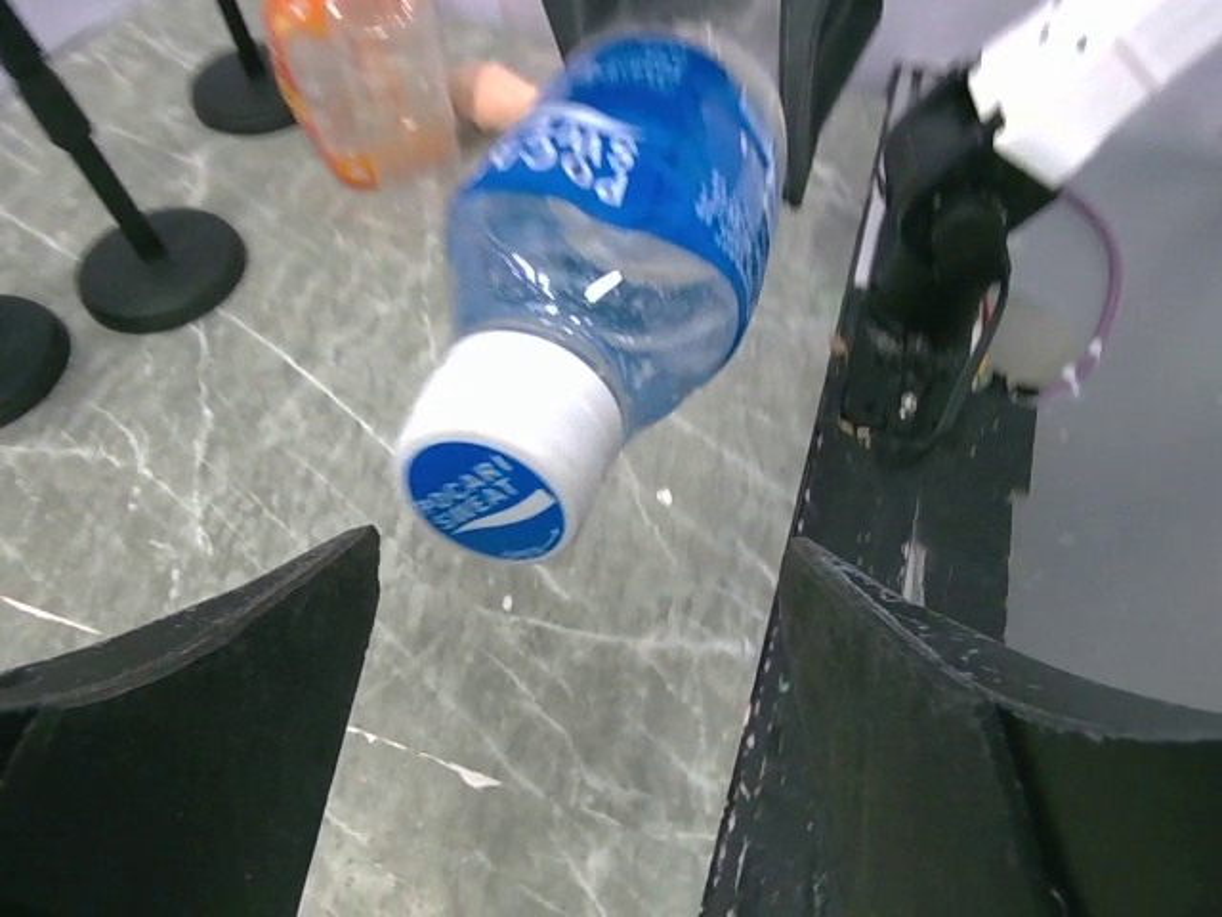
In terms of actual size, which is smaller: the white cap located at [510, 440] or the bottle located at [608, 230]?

the white cap

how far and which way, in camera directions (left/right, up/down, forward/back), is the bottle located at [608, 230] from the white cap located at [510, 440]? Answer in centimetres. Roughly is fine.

right: 1 cm, up: 4 cm, forward: 2 cm

